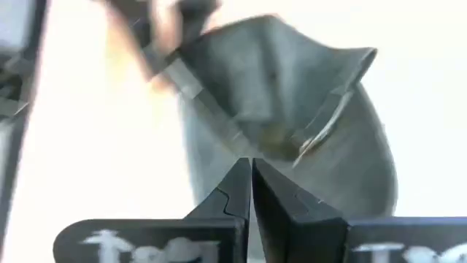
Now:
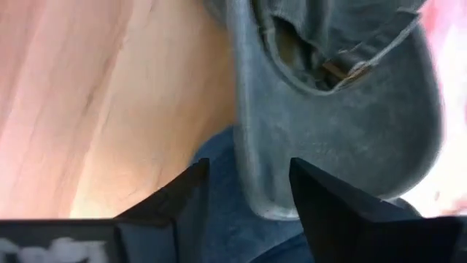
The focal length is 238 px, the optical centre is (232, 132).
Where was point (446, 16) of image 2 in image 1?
[442, 43]
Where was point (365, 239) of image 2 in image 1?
on the gripper
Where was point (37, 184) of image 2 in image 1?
hidden
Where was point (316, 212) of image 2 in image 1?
on the gripper
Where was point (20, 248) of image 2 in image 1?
on the gripper
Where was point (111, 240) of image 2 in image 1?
on the gripper
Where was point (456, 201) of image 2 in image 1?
out of view
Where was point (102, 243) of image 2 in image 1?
on the gripper
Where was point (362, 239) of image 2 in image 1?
on the gripper
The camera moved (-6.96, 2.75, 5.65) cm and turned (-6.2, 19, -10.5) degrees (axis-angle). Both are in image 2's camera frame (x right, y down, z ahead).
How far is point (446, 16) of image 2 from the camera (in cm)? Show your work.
Same point in image 1: (442, 43)
Lens distortion: small
With the camera's turn undone = (442, 43) rotated by (6.2, -19, 10.5) degrees = (346, 61)
Shift in x = 346 - 446 = -100 px
Pixels from centre = 346 - 232 = 114 px
Depth = (focal length · move right - pixels from centre · move ahead) / shift = (238 · (-6.96) - 114 · 5.65) / (-100) = (-1656.48 - 644.1) / (-100) = -2300.58 / (-100) = 23.0 cm
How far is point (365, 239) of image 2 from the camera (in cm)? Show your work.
Same point in image 1: it moves with the camera, so can't triangulate
Depth ≈ 5.7 cm
